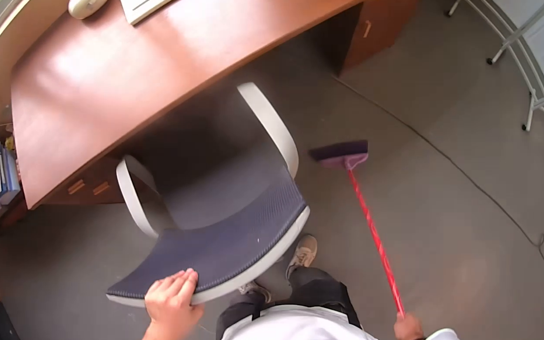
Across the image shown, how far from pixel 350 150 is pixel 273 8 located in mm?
920

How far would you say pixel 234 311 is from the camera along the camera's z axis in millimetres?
723

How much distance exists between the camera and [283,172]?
754 mm

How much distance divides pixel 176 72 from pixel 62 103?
494 mm

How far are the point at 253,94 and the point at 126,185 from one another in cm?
50.0

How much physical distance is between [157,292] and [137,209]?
0.44 meters

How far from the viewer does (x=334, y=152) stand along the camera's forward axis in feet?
4.76

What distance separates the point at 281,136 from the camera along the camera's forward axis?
29.59 inches

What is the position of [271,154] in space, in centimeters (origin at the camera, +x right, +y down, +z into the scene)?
(-0.1, -4.5, 76.0)

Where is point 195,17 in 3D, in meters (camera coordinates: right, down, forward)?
(-0.245, -0.491, 0.742)

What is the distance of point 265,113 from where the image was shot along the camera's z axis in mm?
753

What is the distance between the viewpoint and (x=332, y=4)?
27.31 inches

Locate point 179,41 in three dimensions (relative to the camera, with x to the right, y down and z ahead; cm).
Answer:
(-29.2, -40.6, 74.4)

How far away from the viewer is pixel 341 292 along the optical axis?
26.99 inches

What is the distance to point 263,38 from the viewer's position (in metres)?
0.72

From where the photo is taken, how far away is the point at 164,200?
3.146ft

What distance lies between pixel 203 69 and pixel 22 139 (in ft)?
2.88
